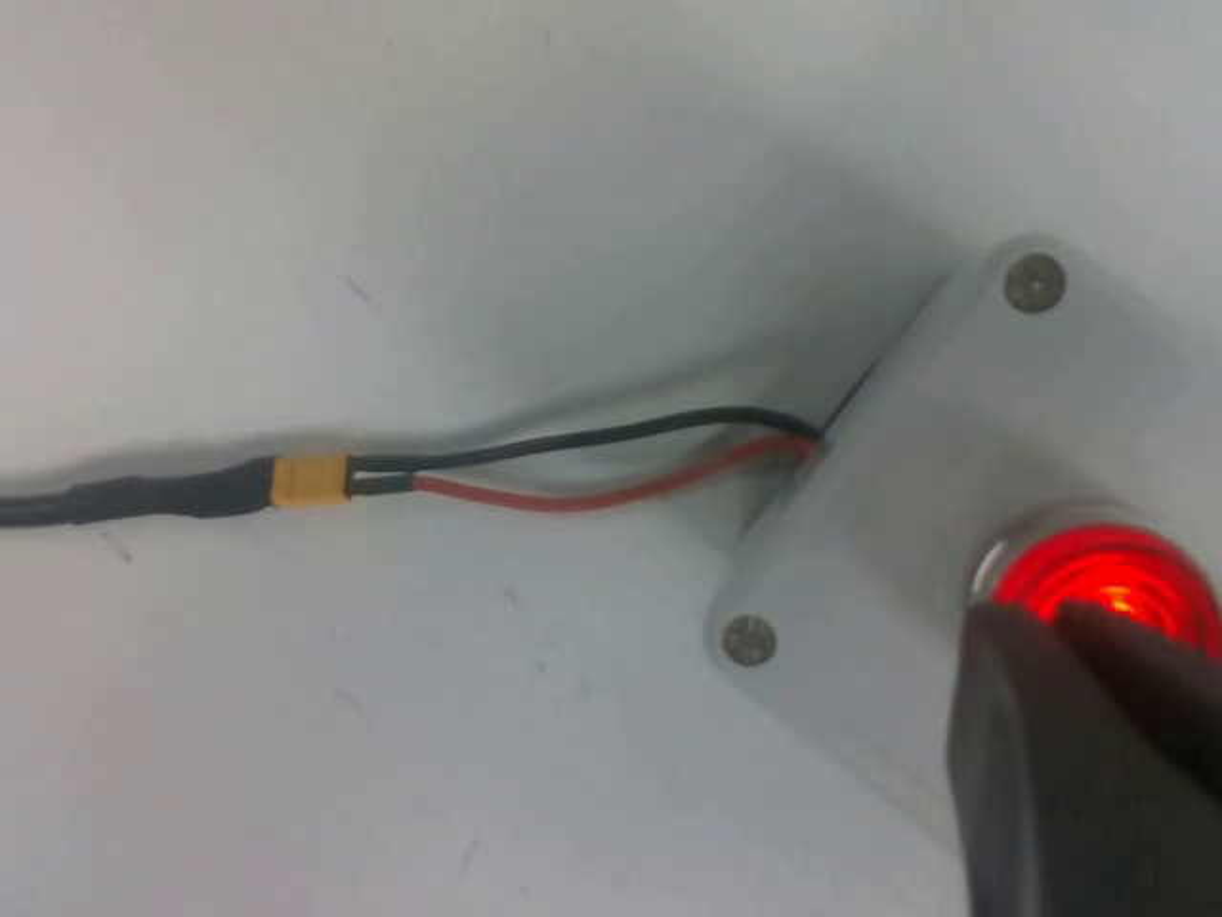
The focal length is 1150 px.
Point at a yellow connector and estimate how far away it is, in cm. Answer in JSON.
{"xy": [310, 480], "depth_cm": 23.0}
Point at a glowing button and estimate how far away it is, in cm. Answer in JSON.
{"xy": [1098, 564], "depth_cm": 13.3}
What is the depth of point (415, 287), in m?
0.228
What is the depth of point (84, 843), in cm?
25.5
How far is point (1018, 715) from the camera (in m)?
0.080
